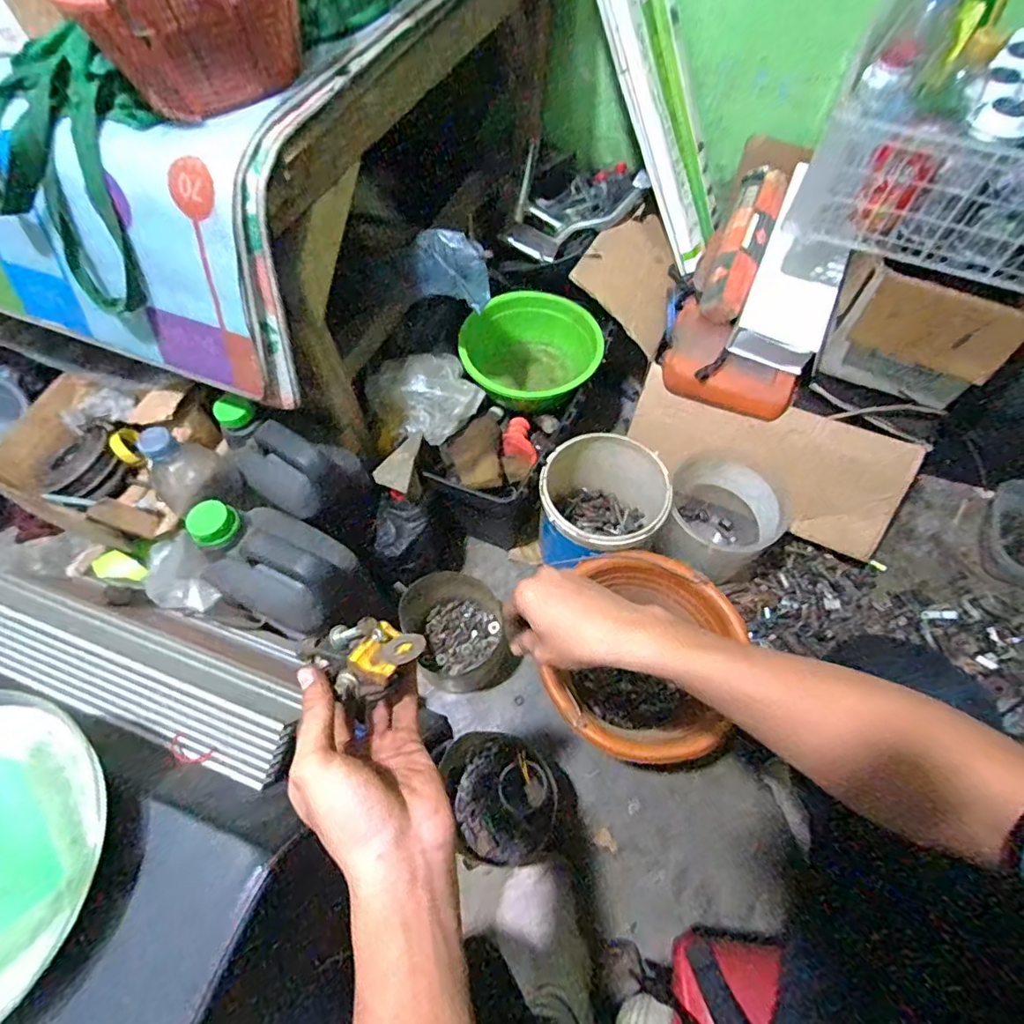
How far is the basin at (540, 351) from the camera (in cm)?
88.2
